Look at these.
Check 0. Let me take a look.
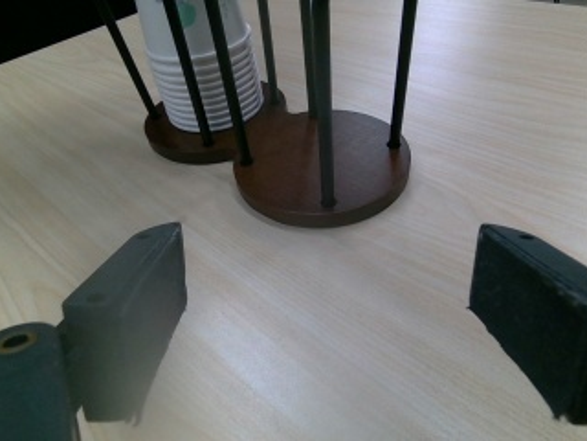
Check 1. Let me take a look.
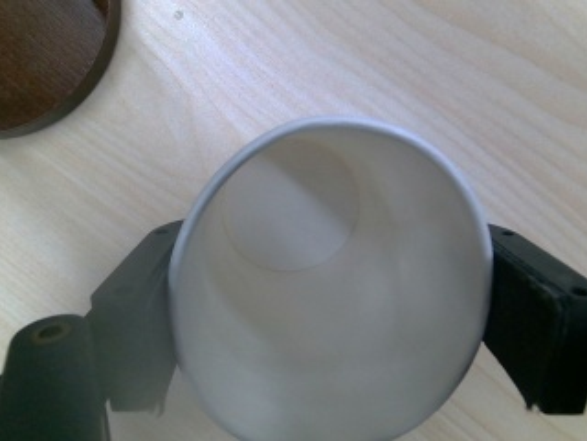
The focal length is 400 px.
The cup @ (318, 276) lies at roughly 153 millimetres from the camera.
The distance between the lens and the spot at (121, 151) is 161 millimetres.
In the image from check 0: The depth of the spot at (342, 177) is 227 millimetres.
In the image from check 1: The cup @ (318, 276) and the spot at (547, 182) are 106 millimetres apart.
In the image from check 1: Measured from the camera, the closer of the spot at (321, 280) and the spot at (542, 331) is the spot at (542, 331).
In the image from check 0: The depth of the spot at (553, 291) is 72 millimetres.
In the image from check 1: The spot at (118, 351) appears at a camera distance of 65 millimetres.
